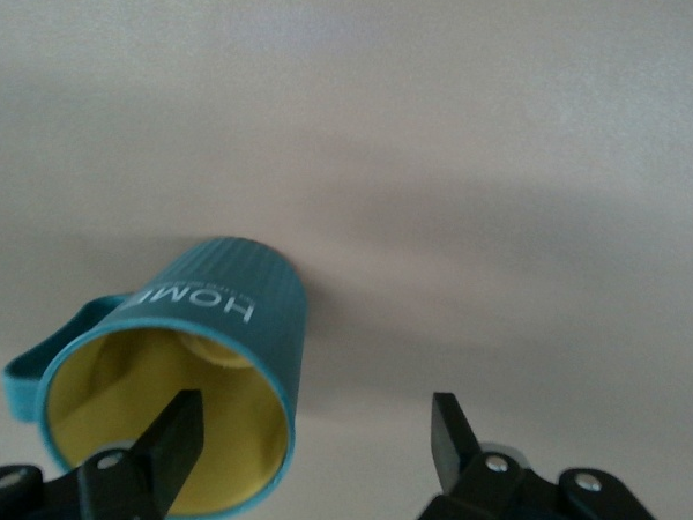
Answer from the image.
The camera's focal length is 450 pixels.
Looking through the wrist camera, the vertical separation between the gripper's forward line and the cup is 3.7 centimeters up.
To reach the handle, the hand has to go left.
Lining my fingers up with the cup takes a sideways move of 3.2 centimeters left.
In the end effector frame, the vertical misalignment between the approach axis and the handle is 1.3 centimeters up.
